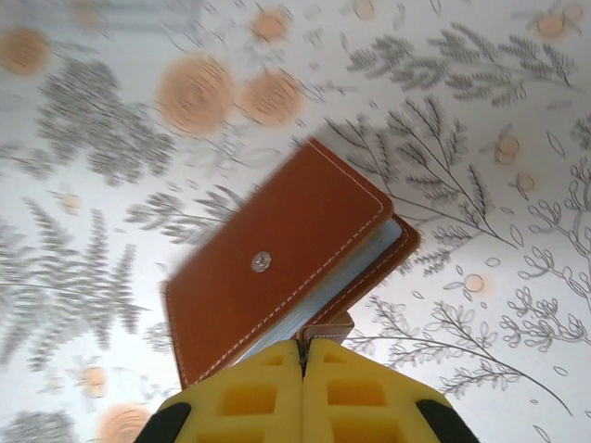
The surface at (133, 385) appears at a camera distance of 200 mm.
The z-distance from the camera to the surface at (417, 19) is 179 mm.
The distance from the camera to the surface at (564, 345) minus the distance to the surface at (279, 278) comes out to 38 mm.
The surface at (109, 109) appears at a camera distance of 199 mm.
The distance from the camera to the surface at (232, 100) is 191 mm.
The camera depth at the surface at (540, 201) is 173 mm.
